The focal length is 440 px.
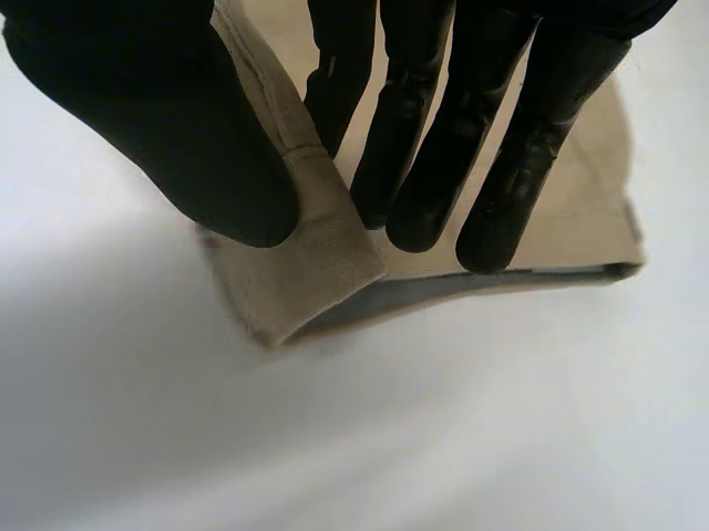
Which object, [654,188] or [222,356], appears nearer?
[222,356]

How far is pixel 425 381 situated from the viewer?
27.6 cm

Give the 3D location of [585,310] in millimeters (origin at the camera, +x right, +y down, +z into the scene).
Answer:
(182, 38, 336)

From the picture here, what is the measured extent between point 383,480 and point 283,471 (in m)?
0.061

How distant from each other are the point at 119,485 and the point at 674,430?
392 millimetres

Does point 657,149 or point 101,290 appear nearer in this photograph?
point 101,290

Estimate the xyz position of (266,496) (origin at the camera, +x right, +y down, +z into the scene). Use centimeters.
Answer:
(-4.5, 12.5, 23.1)

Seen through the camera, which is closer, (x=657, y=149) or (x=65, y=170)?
(x=65, y=170)

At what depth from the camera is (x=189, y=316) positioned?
0.233 meters

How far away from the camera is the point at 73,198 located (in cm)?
22.6

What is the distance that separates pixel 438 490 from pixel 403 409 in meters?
0.053

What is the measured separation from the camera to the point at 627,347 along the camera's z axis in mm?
344

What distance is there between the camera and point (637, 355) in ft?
1.134

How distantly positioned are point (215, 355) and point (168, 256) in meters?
0.059

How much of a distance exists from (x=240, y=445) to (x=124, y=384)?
0.221ft

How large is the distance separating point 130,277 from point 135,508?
0.114 metres

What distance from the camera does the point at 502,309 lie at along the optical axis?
310mm

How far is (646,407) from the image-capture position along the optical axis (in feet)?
1.106

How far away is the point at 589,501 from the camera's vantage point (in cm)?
30.1

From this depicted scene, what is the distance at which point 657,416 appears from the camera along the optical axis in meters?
0.339

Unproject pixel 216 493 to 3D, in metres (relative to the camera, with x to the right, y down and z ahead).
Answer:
(-0.069, 0.120, 0.223)
